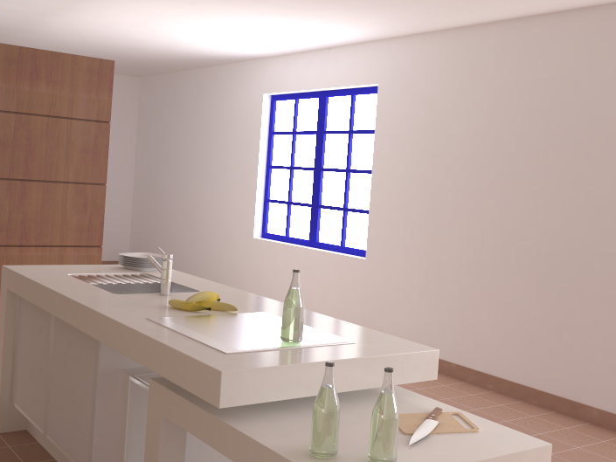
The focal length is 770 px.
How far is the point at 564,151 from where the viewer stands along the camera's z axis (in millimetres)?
4835

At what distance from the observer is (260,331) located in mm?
2619

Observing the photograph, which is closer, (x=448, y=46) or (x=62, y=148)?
(x=62, y=148)

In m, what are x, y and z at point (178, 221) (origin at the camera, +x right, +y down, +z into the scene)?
(-1.51, -0.11, 9.03)

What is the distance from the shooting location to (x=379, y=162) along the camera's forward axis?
6.22 metres

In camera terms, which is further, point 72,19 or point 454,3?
point 72,19

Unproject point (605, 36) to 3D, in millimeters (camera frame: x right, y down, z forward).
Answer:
(1785, -1167, 4604)

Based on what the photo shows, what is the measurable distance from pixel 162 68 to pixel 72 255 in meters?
4.53

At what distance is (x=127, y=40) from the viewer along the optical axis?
712cm

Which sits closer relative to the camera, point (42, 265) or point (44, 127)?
point (42, 265)

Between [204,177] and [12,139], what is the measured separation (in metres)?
4.00

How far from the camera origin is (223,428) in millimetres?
2150

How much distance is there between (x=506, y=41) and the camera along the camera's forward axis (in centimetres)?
520

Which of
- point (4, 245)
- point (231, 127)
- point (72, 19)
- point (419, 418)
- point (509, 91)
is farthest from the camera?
point (231, 127)

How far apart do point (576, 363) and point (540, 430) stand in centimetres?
54

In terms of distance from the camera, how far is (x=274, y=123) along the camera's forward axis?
7669mm

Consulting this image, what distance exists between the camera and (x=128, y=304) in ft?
9.76

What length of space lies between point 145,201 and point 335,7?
207 inches

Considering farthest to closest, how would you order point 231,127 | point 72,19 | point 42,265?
point 231,127
point 72,19
point 42,265

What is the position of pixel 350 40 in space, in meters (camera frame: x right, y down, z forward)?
(0.35, -1.58, 6.34)

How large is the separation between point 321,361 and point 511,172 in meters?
3.26

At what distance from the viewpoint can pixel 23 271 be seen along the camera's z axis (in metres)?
3.65

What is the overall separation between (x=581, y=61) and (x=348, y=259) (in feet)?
8.45
